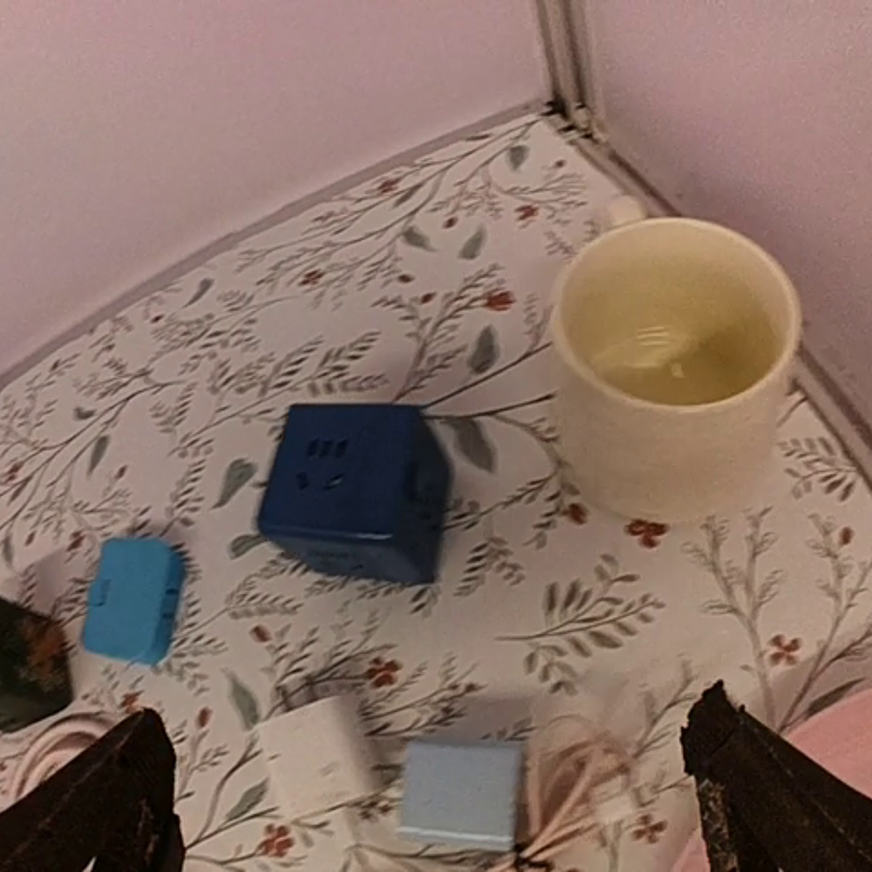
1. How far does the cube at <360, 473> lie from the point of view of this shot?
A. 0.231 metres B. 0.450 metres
A
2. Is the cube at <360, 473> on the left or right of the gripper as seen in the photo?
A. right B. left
B
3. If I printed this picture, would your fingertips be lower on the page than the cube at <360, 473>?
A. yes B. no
A
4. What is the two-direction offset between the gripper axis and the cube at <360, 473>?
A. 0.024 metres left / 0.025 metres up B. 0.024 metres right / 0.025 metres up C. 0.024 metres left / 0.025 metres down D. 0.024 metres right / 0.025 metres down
C
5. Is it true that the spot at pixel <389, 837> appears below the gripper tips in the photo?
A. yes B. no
A
